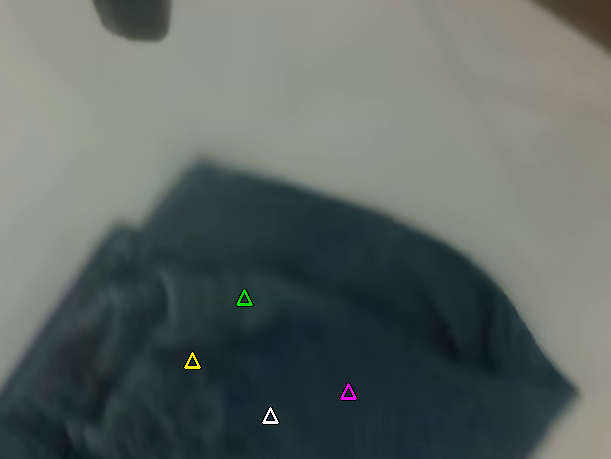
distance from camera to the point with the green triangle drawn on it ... 0.561 meters
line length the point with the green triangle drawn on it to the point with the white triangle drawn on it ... 0.073 meters
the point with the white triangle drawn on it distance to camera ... 0.580 meters
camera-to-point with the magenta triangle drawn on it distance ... 0.578 meters
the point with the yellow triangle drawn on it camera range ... 0.570 meters
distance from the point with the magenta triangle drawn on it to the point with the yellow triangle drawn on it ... 0.091 meters
